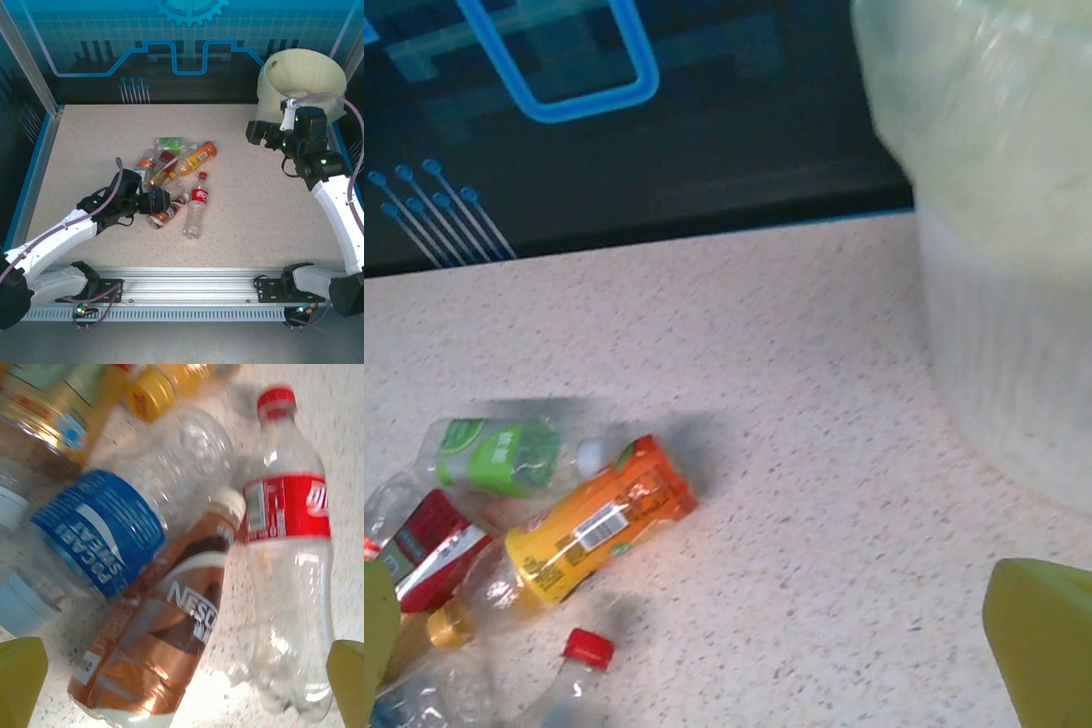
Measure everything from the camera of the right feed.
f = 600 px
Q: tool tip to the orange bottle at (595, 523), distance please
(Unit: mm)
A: 307 millimetres
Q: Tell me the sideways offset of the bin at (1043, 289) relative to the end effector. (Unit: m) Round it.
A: 0.13 metres right
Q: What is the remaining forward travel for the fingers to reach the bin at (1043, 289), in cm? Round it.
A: 14 centimetres
